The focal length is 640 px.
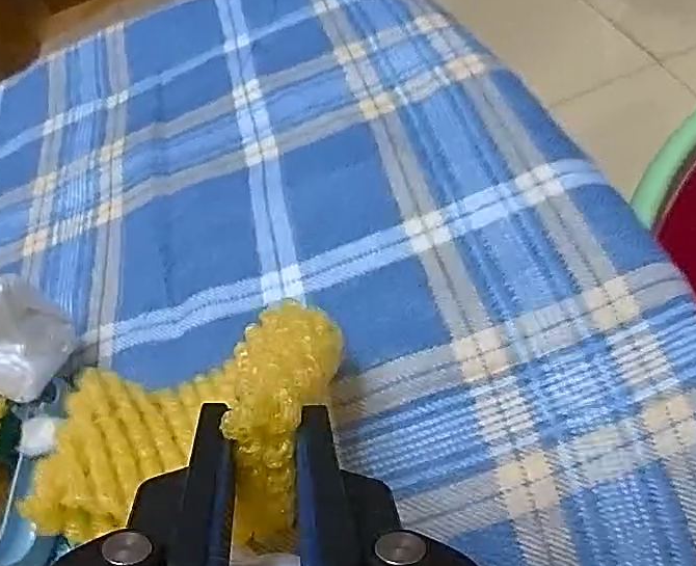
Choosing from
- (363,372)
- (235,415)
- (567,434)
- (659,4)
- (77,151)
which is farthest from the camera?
(659,4)

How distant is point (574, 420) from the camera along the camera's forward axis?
0.15 metres

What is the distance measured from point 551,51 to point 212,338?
1078 millimetres

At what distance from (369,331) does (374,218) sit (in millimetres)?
42

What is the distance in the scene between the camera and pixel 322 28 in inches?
10.90

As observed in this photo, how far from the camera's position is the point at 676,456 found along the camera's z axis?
0.13 m

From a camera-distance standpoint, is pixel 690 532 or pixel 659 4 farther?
pixel 659 4

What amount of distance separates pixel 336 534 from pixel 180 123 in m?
0.22

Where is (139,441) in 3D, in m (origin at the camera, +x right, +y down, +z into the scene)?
(-0.047, 0.037, 0.139)

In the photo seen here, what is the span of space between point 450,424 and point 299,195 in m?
0.10

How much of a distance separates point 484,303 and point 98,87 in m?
0.24

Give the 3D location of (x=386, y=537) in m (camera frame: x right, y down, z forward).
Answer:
(0.006, 0.034, 0.082)

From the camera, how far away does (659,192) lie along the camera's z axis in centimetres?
20.7

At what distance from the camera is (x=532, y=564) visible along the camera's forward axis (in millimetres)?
130

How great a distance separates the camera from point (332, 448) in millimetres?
107

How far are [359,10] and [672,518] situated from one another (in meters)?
0.24

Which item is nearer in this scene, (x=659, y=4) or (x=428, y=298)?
(x=428, y=298)

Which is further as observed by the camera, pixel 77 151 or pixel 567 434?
pixel 77 151

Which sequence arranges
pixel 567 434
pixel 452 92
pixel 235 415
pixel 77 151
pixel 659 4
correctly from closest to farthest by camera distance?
pixel 235 415
pixel 567 434
pixel 452 92
pixel 77 151
pixel 659 4

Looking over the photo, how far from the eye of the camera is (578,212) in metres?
0.18

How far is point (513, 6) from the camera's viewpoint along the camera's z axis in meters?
1.19

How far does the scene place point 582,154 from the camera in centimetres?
19.8

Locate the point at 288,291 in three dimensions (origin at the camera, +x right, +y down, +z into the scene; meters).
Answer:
(-0.018, 0.003, 0.195)
